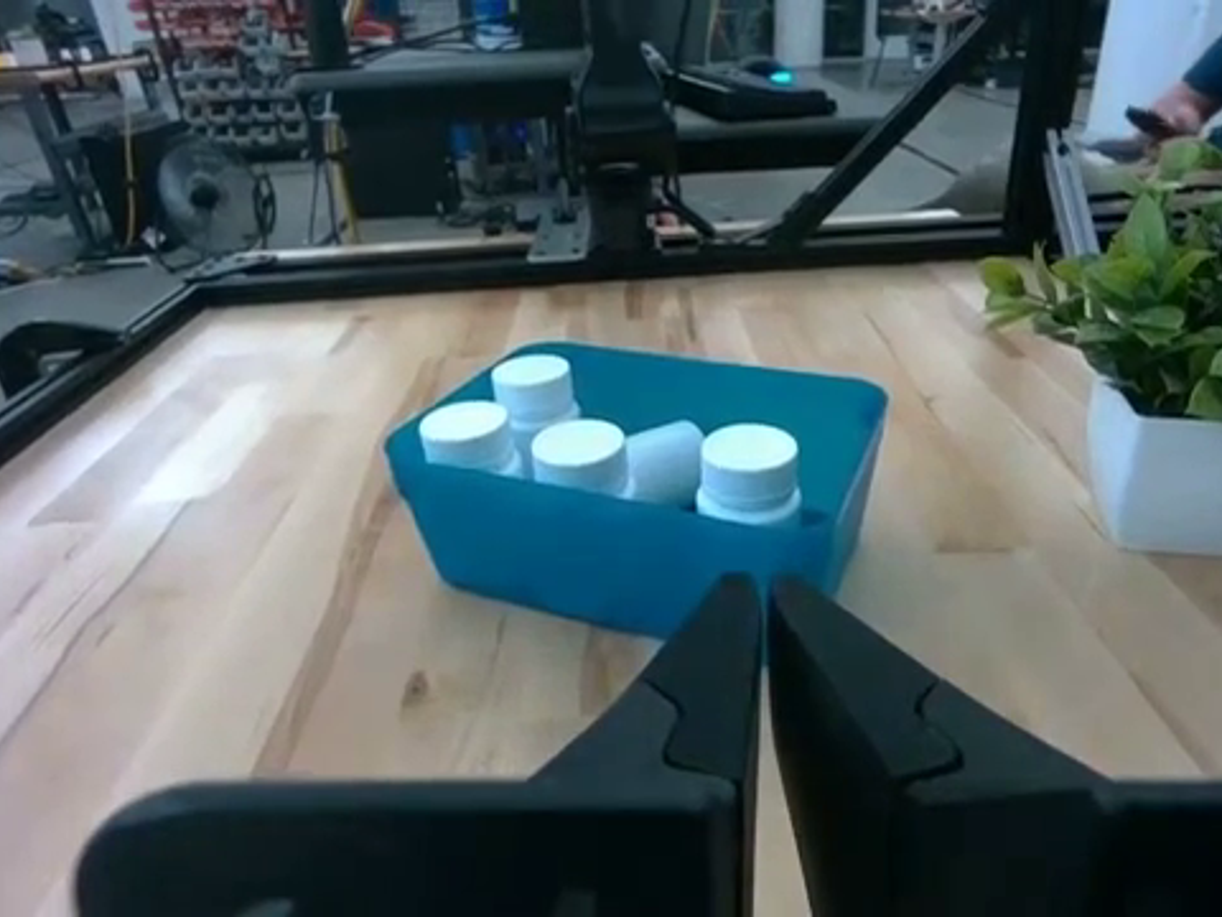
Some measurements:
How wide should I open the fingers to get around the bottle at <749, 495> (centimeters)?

3.5 cm

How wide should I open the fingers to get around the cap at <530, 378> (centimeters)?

3.3 cm

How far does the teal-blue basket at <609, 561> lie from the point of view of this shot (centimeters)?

32.5 cm

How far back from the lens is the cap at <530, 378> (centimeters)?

36.3 cm

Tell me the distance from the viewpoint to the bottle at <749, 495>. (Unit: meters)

0.304 m

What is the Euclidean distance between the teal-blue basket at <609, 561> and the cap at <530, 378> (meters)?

0.093 m

